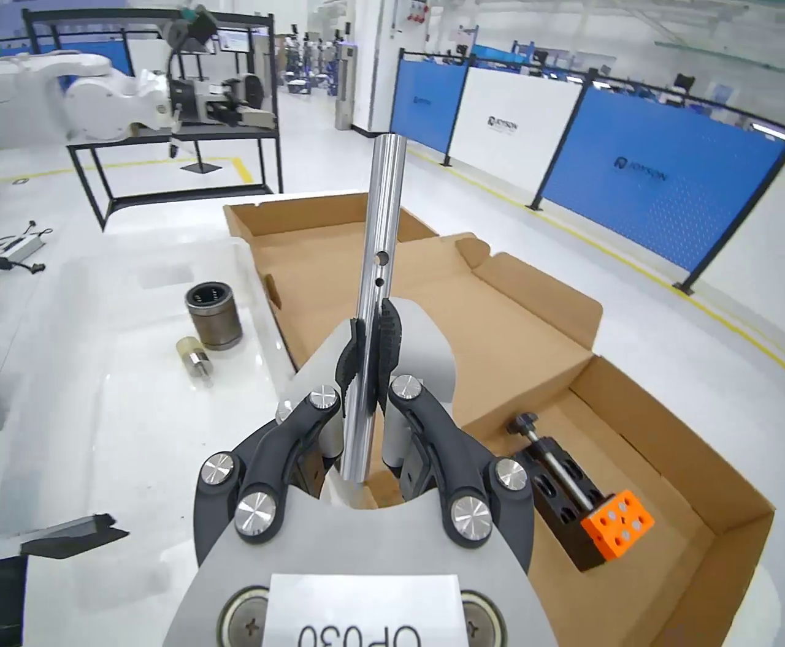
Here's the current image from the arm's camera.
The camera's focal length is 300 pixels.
- Suppose a robot must pull the dark cylinder near (211, 302), not push it, so it lines up with the image centre. Which side of the dark cylinder near (211, 302) should the gripper hold, left or right?
- Right
- To tow the orange block near (620, 522) toward the nearer side edge of the picture, do you pull it left?
- No
- Which wording, closer to or farther from, turns 'the orange block near (620, 522) is ___ the lens than the dark cylinder near (211, 302)' into a correct statement?
- Closer to
- If they were matching objects, which would take up more pixels in this wrist-camera shot, the orange block near (620, 522) or the dark cylinder near (211, 302)?
- The orange block
- Suppose the robot is aiming for the orange block near (620, 522) but is positioned above the dark cylinder near (211, 302) by mistake. To fix this, should it move right or left?
- Right
